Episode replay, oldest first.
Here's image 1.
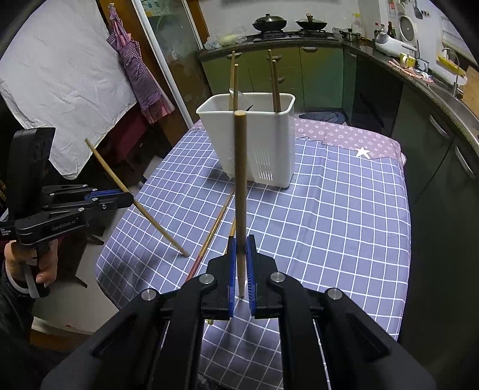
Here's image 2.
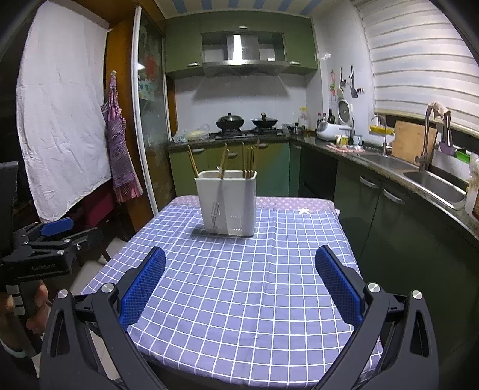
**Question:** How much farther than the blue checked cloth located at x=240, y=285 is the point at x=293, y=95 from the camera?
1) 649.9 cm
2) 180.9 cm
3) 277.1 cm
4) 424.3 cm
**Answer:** 2

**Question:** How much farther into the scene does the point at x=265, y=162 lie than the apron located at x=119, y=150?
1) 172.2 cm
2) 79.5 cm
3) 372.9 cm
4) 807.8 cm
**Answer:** 2

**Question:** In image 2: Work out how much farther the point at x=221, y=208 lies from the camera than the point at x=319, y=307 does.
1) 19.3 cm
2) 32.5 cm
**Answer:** 1

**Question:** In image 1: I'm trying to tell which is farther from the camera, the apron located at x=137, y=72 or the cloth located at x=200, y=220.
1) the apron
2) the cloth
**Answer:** 1

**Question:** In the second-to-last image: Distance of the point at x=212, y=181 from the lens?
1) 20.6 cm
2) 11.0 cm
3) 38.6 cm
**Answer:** 3

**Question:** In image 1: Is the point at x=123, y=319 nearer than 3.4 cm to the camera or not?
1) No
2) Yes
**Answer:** 1

